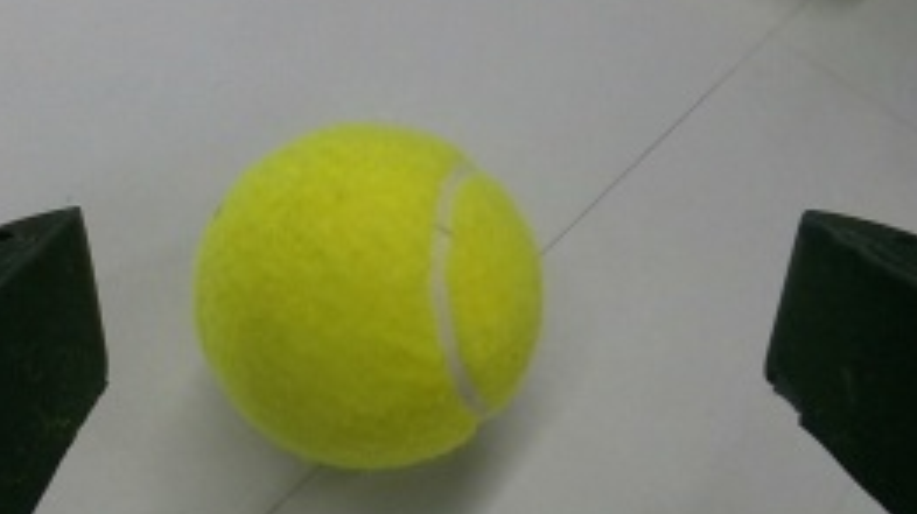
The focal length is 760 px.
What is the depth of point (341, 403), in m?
0.123
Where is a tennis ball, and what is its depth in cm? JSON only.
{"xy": [365, 277], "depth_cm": 11.8}
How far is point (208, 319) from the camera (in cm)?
13.2
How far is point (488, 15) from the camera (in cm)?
24.6
